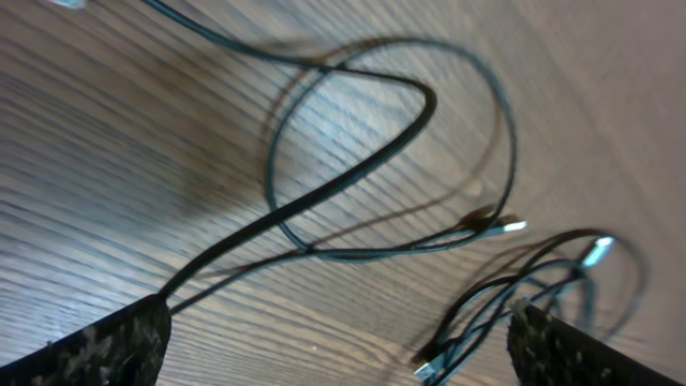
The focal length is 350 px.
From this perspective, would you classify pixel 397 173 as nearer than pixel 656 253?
Yes

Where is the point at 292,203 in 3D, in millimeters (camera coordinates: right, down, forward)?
(-26, 5, 177)

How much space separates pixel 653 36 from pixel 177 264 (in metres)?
0.332

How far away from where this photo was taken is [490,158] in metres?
0.218

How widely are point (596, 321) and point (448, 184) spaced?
10.83 inches

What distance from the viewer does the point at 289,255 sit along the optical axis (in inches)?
7.38

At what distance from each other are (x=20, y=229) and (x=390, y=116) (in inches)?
6.62

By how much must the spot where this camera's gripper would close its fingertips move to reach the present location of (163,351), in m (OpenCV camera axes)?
(-0.048, 0.009, -0.002)

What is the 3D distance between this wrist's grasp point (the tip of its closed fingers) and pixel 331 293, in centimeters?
11.5

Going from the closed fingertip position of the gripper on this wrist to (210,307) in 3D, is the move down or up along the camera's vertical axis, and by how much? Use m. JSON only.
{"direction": "down", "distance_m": 0.025}

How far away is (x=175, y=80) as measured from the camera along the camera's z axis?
0.456 feet

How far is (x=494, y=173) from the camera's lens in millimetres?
224

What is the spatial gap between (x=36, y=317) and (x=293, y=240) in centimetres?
11.6

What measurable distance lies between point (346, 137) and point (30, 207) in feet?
0.444

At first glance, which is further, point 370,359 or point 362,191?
point 370,359

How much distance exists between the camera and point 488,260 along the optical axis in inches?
9.94

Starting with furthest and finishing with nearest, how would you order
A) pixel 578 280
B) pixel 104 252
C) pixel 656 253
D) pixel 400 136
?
pixel 656 253
pixel 578 280
pixel 400 136
pixel 104 252

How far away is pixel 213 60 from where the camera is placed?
142mm

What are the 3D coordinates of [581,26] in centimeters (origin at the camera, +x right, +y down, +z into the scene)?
(14.5, -10.2, 21.0)

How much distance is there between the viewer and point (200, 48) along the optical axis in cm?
13.9

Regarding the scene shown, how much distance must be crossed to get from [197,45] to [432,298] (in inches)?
8.20

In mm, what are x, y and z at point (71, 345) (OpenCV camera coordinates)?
(-51, 29, 65)

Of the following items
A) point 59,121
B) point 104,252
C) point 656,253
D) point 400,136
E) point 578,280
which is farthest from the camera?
point 656,253

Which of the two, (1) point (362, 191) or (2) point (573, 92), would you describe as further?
(2) point (573, 92)

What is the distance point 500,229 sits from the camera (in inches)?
9.58

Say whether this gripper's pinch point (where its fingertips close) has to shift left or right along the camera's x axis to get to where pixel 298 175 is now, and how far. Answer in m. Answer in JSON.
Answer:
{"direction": "left", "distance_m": 0.022}

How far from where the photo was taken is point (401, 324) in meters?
0.241
